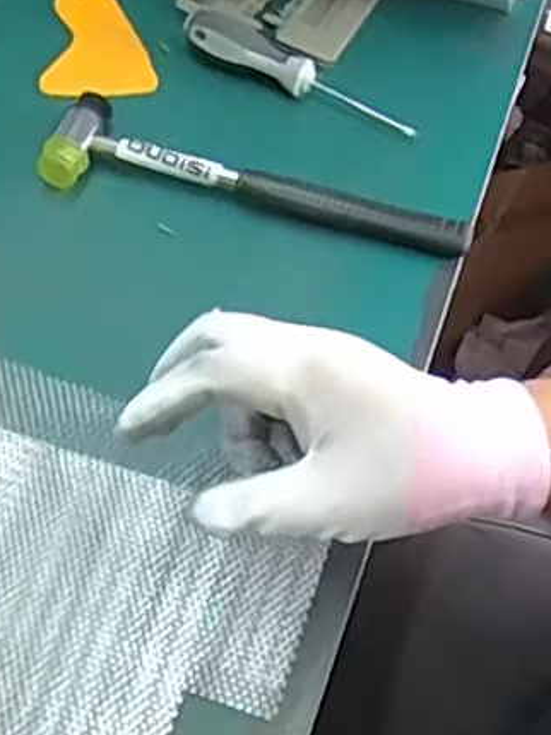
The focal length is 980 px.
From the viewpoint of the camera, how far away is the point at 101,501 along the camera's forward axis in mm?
406

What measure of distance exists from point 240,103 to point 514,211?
693 millimetres

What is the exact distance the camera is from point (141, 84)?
59.6cm

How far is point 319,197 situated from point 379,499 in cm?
22.7

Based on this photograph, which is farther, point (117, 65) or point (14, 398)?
point (117, 65)

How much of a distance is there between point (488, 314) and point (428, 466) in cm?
93.1

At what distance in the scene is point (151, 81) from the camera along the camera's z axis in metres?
0.600

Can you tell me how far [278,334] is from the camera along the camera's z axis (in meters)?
0.393

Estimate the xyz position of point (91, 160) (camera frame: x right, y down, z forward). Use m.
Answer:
(-0.104, -0.118, 0.550)

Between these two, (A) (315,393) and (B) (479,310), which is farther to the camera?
(B) (479,310)

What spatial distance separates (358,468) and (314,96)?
0.300m

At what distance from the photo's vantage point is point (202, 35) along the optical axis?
0.592 metres

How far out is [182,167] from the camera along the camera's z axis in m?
0.550

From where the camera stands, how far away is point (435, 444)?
36.7 centimetres

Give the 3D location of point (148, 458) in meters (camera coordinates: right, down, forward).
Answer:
(-0.053, 0.038, 0.410)

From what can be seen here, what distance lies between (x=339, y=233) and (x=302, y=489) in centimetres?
21.3

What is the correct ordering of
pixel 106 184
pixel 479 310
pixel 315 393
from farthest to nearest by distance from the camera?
1. pixel 479 310
2. pixel 106 184
3. pixel 315 393

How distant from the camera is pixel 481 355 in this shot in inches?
51.16

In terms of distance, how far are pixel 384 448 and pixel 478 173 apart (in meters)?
0.294

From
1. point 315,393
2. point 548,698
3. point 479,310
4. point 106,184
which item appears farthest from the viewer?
point 479,310

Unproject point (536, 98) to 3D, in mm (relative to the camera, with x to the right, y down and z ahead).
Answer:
(336, -346, 1245)

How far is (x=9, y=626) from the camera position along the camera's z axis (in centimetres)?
38.8
